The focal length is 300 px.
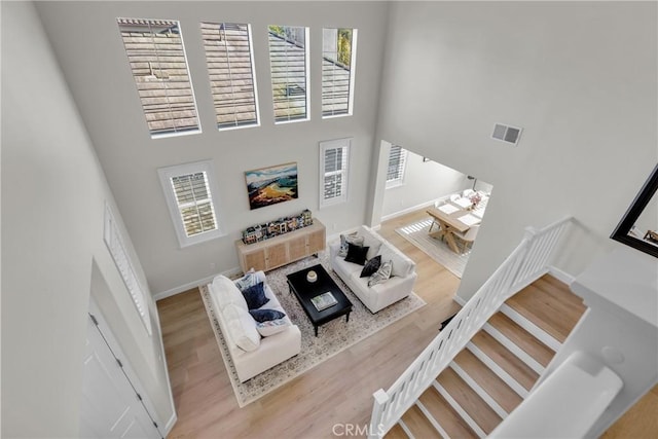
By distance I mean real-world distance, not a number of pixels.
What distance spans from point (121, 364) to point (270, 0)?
4857 mm

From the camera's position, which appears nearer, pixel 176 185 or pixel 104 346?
pixel 104 346

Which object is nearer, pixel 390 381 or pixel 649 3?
pixel 649 3

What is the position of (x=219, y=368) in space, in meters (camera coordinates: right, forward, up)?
(-1.61, 4.39, -2.19)

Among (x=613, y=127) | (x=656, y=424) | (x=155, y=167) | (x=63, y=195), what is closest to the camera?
(x=656, y=424)

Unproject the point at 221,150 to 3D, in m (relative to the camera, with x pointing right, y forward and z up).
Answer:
(-1.76, 4.88, 1.13)

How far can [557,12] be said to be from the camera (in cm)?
327

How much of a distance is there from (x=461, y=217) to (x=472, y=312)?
4570mm

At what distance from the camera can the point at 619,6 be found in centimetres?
286

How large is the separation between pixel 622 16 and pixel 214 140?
16.6 ft

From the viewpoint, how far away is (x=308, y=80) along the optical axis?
5.09 m

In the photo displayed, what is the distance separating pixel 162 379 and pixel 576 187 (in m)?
5.60

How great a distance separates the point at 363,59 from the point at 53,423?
19.3ft

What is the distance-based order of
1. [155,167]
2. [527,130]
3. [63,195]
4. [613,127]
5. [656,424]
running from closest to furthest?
[656,424] < [63,195] < [613,127] < [527,130] < [155,167]

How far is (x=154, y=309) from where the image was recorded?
5008mm

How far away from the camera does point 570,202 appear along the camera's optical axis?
11.9 ft

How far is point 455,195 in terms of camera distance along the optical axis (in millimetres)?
7969

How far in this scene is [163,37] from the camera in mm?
3957

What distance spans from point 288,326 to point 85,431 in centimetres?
234

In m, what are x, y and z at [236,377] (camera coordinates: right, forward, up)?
(-1.32, 4.26, -2.26)

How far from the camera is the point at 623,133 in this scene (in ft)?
10.0

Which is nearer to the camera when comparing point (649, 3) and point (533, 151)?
point (649, 3)

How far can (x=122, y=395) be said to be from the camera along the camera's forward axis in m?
2.81
